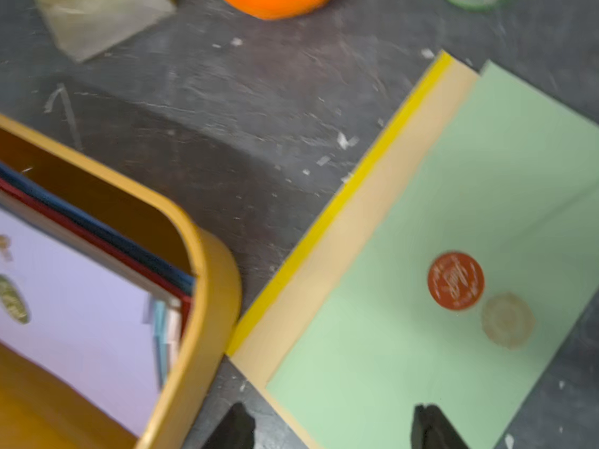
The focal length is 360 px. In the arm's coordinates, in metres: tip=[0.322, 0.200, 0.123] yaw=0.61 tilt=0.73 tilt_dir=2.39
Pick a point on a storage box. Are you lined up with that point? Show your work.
Storage box: at (189, 365)
Where the gripper would land, going straight down: (378, 364)
Gap right in the picture ≈ -0.080 m
Gap up in the picture ≈ 0.005 m
Picture right, in the arm's axes = (cos(yaw), sin(yaw)) = (cos(0.61), sin(0.61)) = (0.820, 0.573)
Picture up, in the arm's axes = (-sin(yaw), cos(yaw)) = (-0.573, 0.820)
Move = gap right * picture right + gap up * picture up = -0.080 * (0.820, 0.573) + 0.005 * (-0.573, 0.820) = (-0.068, -0.042) m
New position = tip + move = (0.322, 0.200) + (-0.068, -0.042) = (0.254, 0.158) m
Length of the move = sqrt((-0.068)^2 + (-0.042)^2) = 0.080 m
Lined up (within 0.02 m)? 0.080 >= 0.02, so no
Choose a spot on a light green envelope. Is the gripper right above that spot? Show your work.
Light green envelope: at (481, 205)
Where the gripper would land, going straight down: (378, 364)
Gap right in the picture ≈ 0.061 m
Gap up in the picture ≈ 0.082 m
Picture right, in the arm's axes = (cos(yaw), sin(yaw)) = (cos(0.61), sin(0.61)) = (0.820, 0.573)
Picture up, in the arm's axes = (-sin(yaw), cos(yaw)) = (-0.573, 0.820)
Move = gap right * picture right + gap up * picture up = 0.061 * (0.820, 0.573) + 0.082 * (-0.573, 0.820) = (0.003, 0.102) m
New position = tip + move = (0.322, 0.200) + (0.003, 0.102) = (0.325, 0.302) m
Length of the move = sqrt(0.003^2 + 0.102^2) = 0.102 m
Lined up (within 0.02 m)? 0.102 >= 0.02, so no
